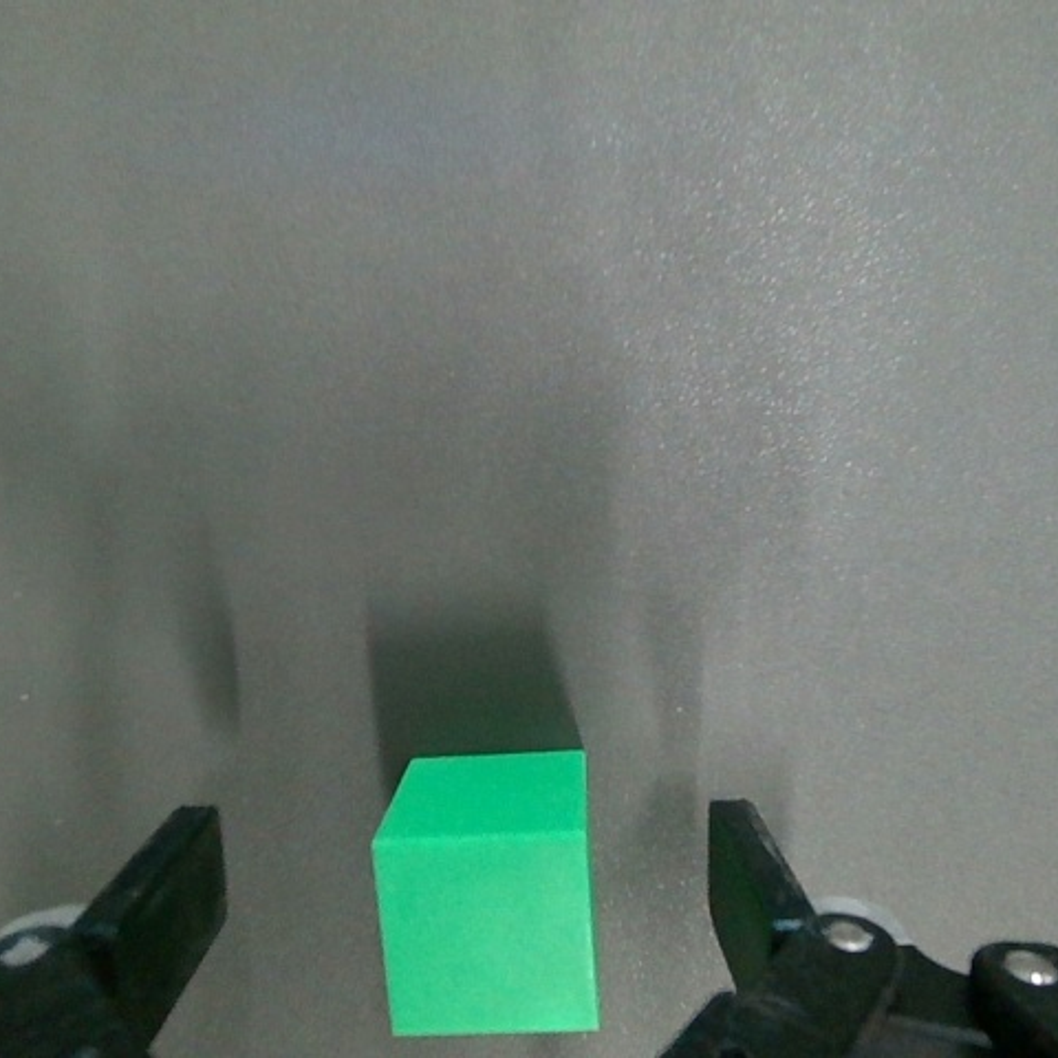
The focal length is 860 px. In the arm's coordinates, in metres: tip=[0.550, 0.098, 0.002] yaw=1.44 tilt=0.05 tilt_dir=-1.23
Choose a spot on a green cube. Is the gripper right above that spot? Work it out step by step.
Green cube: pixel (490, 893)
Where the gripper would land: (469, 861)
Error right in the image ≈ 0.008 m
Error up in the image ≈ 0.010 m (measured in the arm's xy plane; from this camera angle, the point appears below the landing spot)
Image right, in the arm's axes = (cos(yaw), sin(yaw)) = (cos(1.44), sin(1.44)) = (0.130, 0.991)
Image up, in the arm's axes = (-sin(yaw), cos(yaw)) = (-0.991, 0.130)
Move = error right × image right + error up × image up = 0.008 × (0.130, 0.991) + 0.010 × (-0.991, 0.130) = (-0.009, 0.009) m
Target = tip + move = (0.550, 0.098) + (-0.009, 0.009) = (0.541, 0.107) m
Distance to move = √((-0.009)² + 0.009²) = 0.013 m
Lined up (within 0.02 m)? 0.013 < 0.02, so yes
